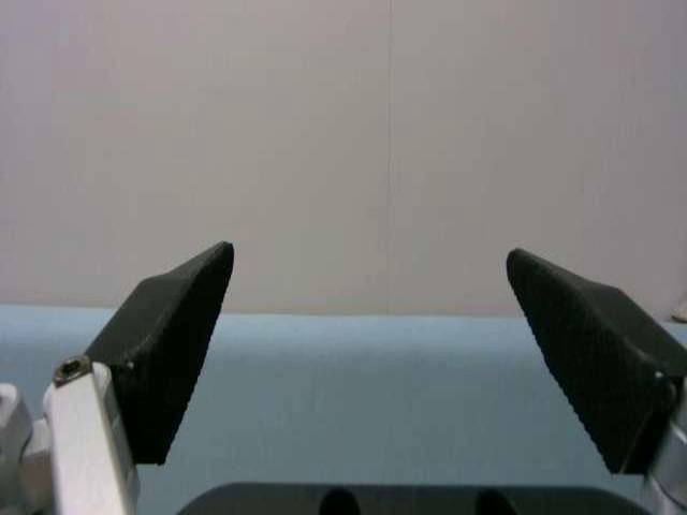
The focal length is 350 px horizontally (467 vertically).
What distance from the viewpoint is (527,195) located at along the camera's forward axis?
0.68 meters

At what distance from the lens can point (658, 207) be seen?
0.68m

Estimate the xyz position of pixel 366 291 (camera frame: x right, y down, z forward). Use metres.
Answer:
(0.053, 0.048, 0.702)

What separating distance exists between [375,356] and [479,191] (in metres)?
0.32

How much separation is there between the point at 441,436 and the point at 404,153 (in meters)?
0.39

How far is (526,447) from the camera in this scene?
1.933 ft

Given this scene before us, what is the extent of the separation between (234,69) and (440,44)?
0.39 metres

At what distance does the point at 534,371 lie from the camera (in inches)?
22.87

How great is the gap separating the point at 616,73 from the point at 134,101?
0.93 m

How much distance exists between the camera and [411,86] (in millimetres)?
664

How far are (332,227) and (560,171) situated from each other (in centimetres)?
45.4

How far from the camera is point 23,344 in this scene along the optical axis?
2.024 feet

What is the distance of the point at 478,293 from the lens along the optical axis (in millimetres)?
697

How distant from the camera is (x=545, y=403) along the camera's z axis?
0.58 m

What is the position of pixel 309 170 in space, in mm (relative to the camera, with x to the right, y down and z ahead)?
(-60, -131, 680)

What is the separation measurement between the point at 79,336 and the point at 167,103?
1.188 ft

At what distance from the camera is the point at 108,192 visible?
68.3 cm

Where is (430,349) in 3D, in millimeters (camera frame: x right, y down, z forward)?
(156, 116, 601)
